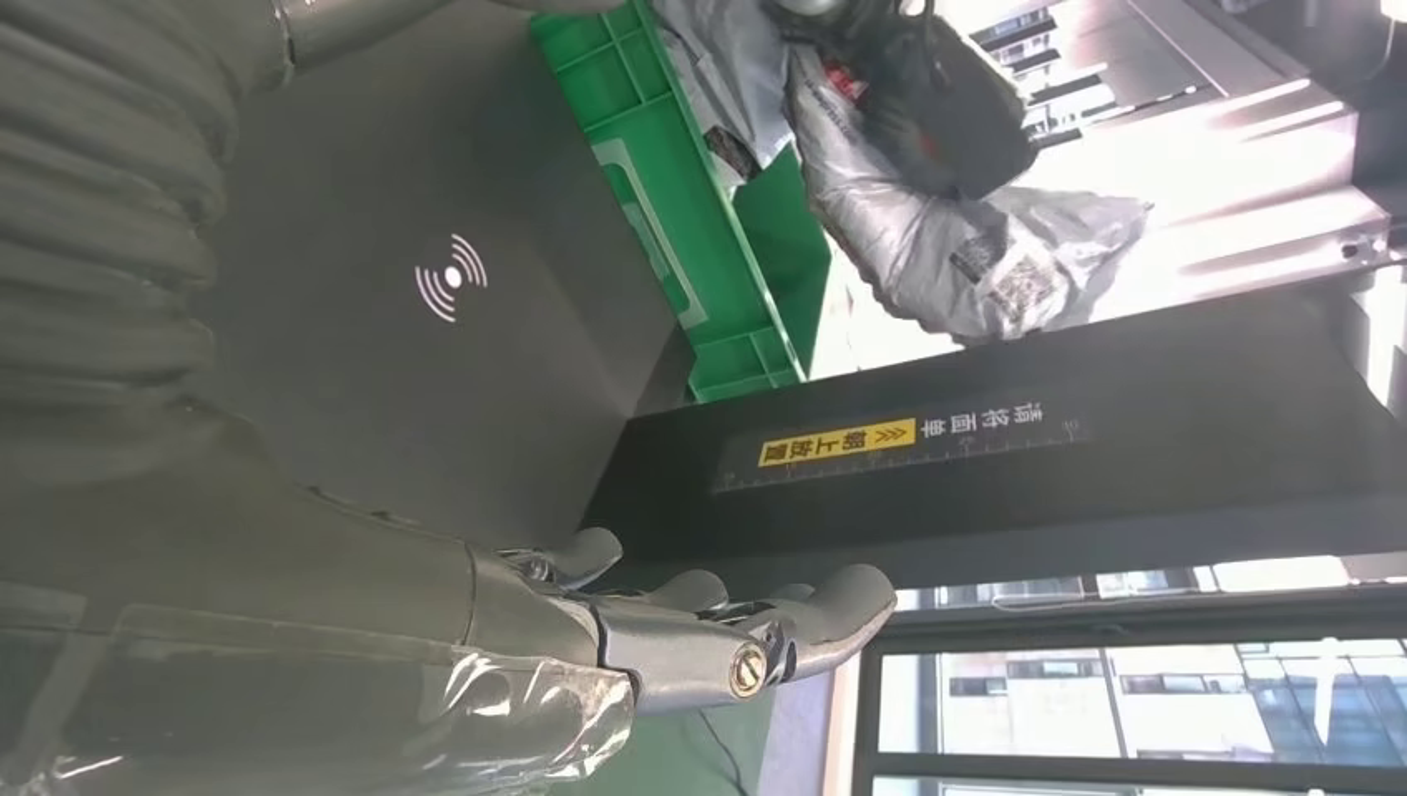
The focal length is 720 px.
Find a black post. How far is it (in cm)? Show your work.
Location: (1029, 473)
Edges: (606, 471), (1388, 412)
Apparent span = √((1388 − 606)² + (471 − 412)²) = 784 px
Real span ≈ 40.6 cm
Depth = focal length × real span ÷ apparent span = 720 × 40.6 ÷ 784 = 37.3 cm
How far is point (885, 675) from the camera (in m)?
3.135
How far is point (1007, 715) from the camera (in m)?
2.833
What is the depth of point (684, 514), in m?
0.429
